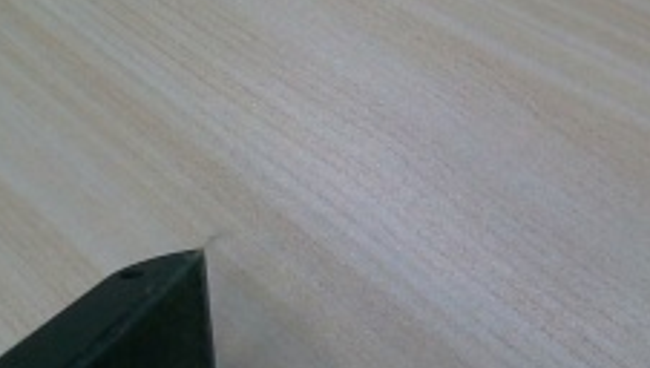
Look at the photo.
Which object lies further away from the lens, pixel [18, 24] or pixel [312, 110]? Pixel [18, 24].
How far from the camera would you say pixel [329, 81] is? Give it in millimetres. ~130 mm.
How far away from the viewer does pixel [378, 326] sit? Give it in millimetres. ~101 mm.
Give the 3D distance separating pixel [378, 326] and pixel [18, 24]. Give it in millimetres. ~106 mm.
Let me know the depth of pixel [191, 231]. Give it in millimetres. ~116 mm.
Pixel [280, 334] or pixel [1, 205]: which one is farther away from the camera? Pixel [1, 205].
What distance is there between pixel [329, 81] and pixel [1, 205]? Give it in millimetres. ~64 mm.
